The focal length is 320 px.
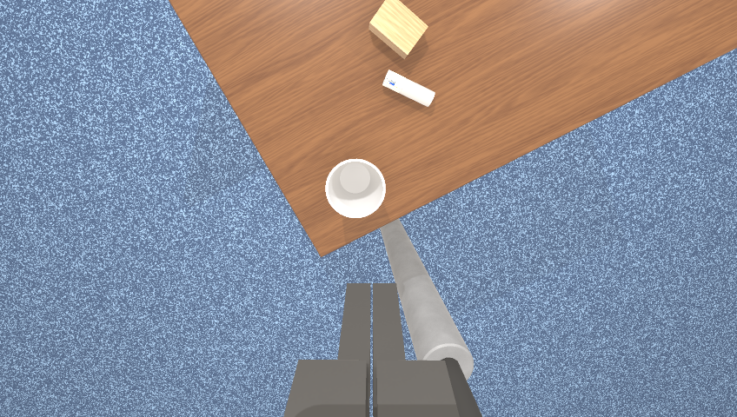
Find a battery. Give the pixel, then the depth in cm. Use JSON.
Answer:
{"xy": [408, 88], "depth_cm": 42.8}

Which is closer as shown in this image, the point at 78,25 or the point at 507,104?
the point at 507,104

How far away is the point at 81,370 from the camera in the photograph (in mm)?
1521

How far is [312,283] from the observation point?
147.5cm

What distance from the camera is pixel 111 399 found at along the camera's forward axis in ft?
5.136

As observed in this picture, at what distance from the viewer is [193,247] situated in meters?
1.408

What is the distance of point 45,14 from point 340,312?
1.625 m

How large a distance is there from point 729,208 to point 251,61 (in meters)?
2.117

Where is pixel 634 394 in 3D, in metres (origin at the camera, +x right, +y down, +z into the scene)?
(1.417, 0.991, 1.715)

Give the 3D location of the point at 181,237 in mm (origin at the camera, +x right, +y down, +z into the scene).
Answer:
(-810, 126, 1395)

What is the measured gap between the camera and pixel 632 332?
5.320ft

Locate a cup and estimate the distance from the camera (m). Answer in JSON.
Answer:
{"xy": [355, 188], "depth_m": 0.473}

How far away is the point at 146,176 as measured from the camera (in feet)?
4.357

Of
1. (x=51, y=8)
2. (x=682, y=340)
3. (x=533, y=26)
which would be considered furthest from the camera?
(x=682, y=340)

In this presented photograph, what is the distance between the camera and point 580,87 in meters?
0.459

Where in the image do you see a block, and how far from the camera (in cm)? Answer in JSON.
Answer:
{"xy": [397, 27], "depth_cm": 40.5}

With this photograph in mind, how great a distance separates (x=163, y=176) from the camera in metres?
1.332

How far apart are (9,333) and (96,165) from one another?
91.7 centimetres

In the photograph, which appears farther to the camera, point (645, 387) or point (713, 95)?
point (645, 387)

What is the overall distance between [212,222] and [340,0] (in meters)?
1.204
